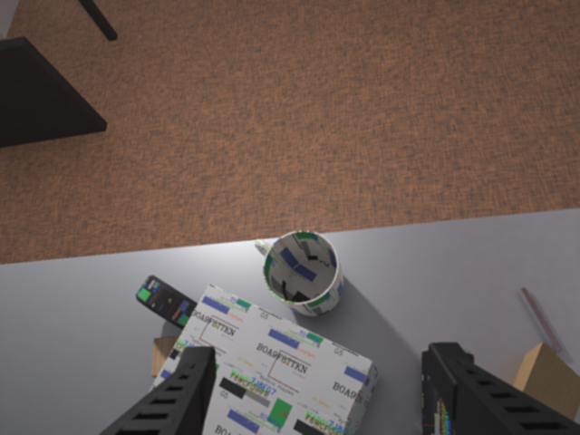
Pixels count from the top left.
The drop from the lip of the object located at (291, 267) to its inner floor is 8cm.
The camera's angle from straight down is 29 degrees.
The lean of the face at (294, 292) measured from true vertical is 90 degrees.
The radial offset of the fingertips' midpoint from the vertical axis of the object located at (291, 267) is 17cm.
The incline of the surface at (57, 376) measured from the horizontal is 0 degrees.
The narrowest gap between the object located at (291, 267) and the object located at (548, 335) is 20cm.
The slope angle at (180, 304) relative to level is 44 degrees.
